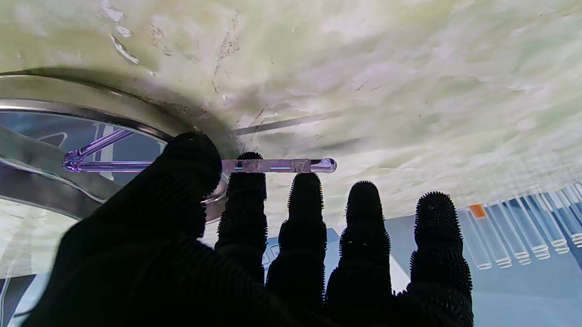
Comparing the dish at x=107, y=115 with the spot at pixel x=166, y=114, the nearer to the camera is the dish at x=107, y=115.
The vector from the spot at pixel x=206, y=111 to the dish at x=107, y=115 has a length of 4.4 cm.
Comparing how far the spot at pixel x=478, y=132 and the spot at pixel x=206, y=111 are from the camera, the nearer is the spot at pixel x=206, y=111.
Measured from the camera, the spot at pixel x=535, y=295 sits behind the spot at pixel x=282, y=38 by 34.3 cm.
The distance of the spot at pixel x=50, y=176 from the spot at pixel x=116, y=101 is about 11.1 cm.
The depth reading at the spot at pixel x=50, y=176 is 17.2 cm.
